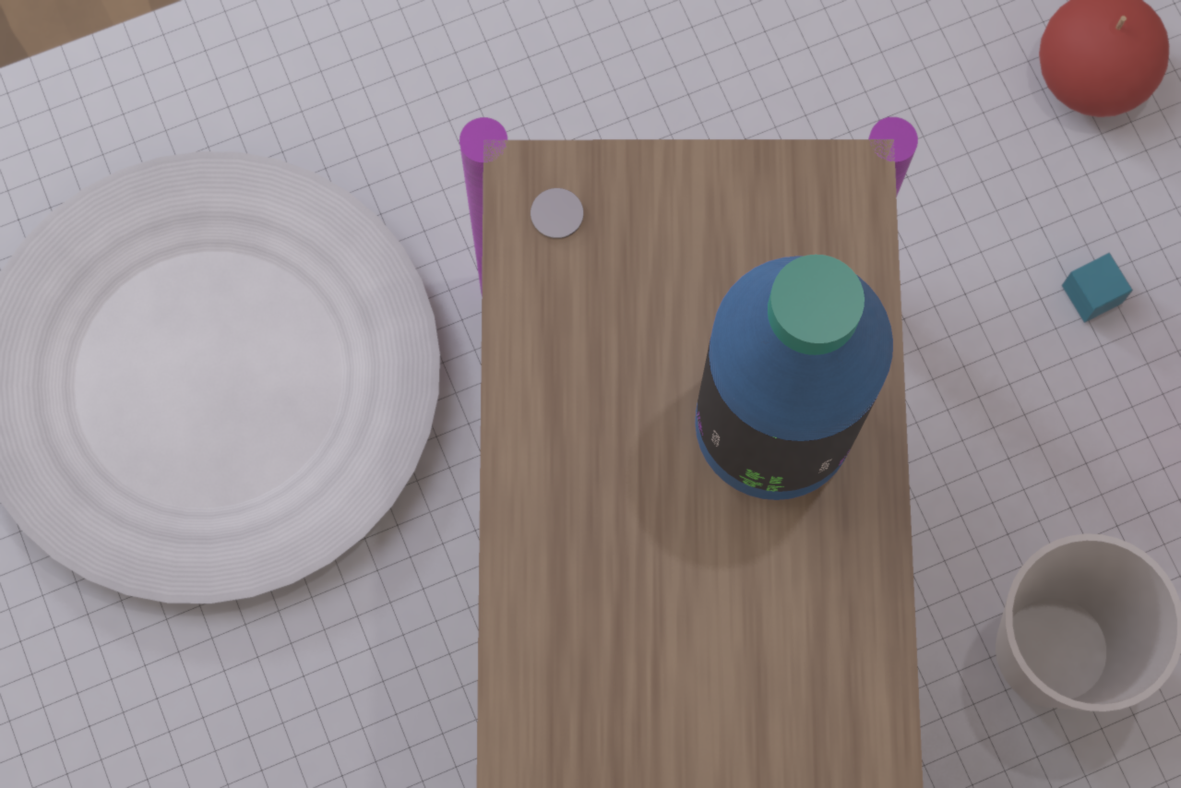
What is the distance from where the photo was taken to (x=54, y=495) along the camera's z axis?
39.42 inches

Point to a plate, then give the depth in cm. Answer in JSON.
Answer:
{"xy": [210, 376], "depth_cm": 102.6}

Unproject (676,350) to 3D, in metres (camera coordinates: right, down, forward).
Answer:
(0.034, -0.017, 0.832)

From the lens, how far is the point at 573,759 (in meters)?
0.789

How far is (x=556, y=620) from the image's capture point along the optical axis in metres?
0.803

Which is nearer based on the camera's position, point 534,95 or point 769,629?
point 769,629

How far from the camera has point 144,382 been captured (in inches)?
40.35

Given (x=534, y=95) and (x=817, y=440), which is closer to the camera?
(x=817, y=440)

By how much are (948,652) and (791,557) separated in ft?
0.707

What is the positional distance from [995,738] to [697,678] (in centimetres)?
24.5

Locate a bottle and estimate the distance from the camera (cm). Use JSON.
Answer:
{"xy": [791, 375], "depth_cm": 69.5}

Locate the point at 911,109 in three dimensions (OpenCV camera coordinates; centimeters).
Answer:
(16.3, -14.5, 107.0)

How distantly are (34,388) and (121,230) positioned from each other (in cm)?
8.9

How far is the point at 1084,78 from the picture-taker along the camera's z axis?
1.025 metres

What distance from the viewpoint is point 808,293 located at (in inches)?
26.56

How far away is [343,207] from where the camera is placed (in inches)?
40.85

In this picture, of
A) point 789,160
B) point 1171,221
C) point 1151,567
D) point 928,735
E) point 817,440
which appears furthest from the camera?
point 1171,221

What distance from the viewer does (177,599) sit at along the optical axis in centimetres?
98.4

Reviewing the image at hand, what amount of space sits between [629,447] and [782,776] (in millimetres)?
139
